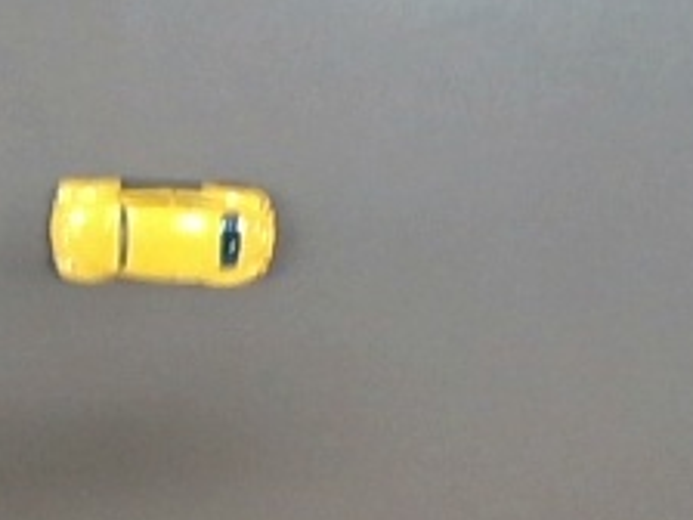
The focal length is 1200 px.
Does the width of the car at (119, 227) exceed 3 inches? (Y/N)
N

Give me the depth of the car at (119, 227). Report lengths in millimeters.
545 millimeters

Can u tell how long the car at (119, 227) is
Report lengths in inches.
4.0 inches

